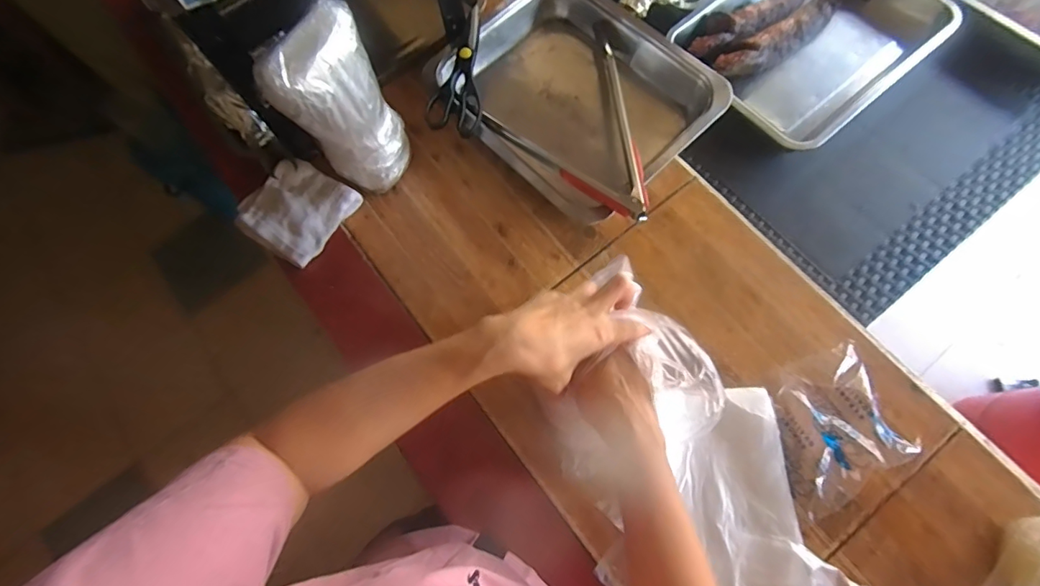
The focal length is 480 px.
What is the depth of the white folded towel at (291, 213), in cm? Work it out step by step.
Opposite edges: (325, 175), (264, 247)
Actual size ≈ 12.5 cm
Size in the image = √((325 - 264)² + (247 - 175)²) = 94 px
Depth = focal length · actual size / size in the image = 480 · 12.5 / 94 = 63.8 cm
